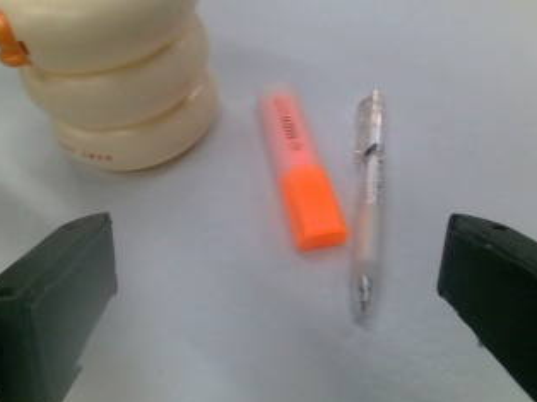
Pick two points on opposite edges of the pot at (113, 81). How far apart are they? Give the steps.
Real size ≈ 9.9 cm
Edge pixels: (24, 85), (214, 85)
Size in pixels = 214 − 24 = 190 px
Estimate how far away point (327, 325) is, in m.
0.151
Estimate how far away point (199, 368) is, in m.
0.146
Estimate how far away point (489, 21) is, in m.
0.278
